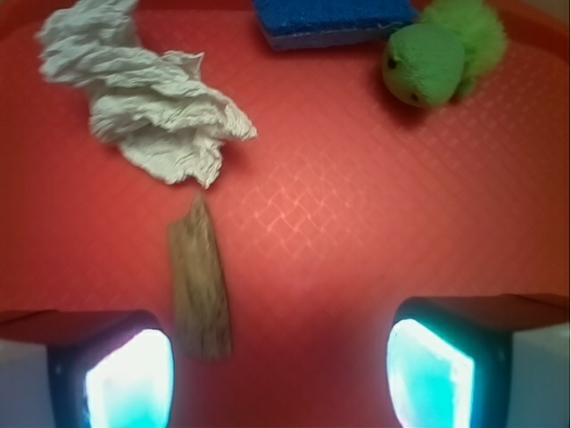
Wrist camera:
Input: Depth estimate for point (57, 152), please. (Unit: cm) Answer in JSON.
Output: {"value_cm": 13.0}
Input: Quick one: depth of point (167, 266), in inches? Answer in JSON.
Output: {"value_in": 4.9}
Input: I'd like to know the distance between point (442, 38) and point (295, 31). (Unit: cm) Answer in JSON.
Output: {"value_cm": 6.2}
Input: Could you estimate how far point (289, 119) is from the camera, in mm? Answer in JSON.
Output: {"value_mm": 135}
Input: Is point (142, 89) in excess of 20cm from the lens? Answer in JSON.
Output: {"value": false}
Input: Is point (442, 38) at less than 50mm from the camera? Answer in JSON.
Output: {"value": false}
